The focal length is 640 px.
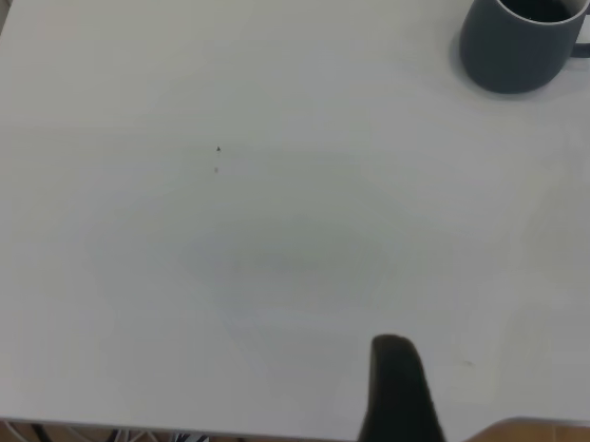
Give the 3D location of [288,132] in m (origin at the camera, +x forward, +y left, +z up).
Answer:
(0.567, 0.006, 0.078)

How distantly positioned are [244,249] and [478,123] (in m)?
0.234

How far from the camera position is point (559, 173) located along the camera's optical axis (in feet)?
1.796

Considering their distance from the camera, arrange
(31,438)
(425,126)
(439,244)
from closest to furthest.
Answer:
(439,244), (425,126), (31,438)

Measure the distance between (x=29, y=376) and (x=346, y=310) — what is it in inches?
9.41

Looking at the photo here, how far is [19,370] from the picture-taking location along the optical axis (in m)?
0.474

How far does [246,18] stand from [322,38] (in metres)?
0.076

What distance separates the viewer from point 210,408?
0.462 meters

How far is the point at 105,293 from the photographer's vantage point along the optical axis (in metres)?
0.500

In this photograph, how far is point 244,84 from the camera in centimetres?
58.9

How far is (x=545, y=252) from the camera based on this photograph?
516mm

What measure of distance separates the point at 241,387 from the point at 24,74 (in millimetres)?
352

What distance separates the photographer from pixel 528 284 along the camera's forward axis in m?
0.504

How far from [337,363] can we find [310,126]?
0.697 feet

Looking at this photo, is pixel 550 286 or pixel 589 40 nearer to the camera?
pixel 550 286

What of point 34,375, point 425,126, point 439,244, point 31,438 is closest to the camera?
point 34,375

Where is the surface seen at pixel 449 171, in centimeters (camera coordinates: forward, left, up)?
(54.9, -13.0, 4.2)

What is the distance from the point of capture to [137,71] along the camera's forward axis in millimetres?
596

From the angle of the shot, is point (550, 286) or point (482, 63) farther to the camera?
point (482, 63)

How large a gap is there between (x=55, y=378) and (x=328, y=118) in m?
0.307

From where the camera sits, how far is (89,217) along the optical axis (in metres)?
0.529

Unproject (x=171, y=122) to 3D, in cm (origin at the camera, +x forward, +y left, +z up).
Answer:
(57.1, 10.9, 8.6)

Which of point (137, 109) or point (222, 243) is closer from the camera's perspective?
point (222, 243)
